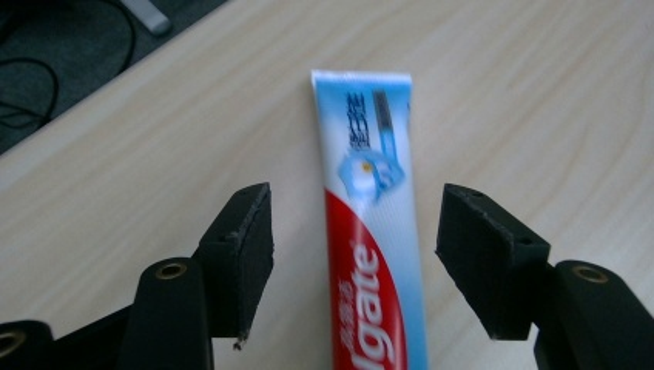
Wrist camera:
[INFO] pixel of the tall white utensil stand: not in view
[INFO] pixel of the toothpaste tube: (375, 255)
